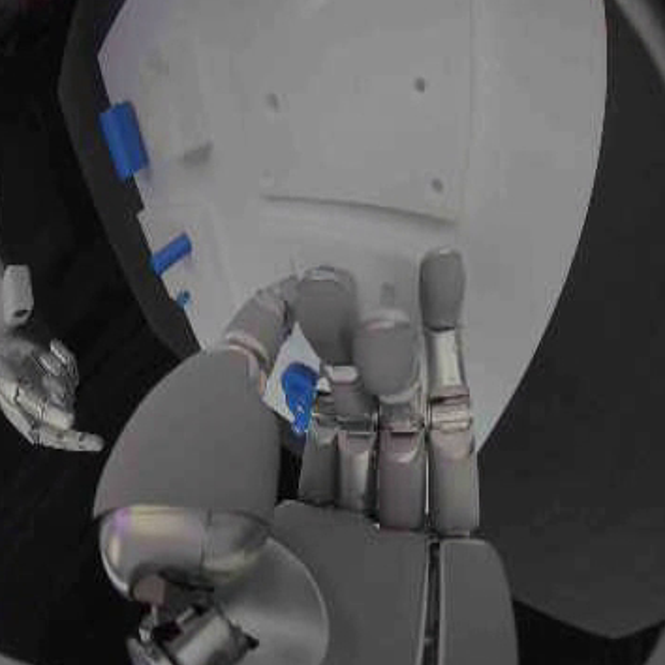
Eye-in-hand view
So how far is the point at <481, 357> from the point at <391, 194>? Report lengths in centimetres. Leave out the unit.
8
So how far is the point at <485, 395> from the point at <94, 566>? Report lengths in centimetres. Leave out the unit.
95
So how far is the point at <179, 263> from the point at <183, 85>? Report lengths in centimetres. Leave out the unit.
15
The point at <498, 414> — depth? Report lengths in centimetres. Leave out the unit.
13
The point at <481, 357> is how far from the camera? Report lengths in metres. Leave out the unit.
0.12
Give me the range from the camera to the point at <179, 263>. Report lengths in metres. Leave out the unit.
0.23
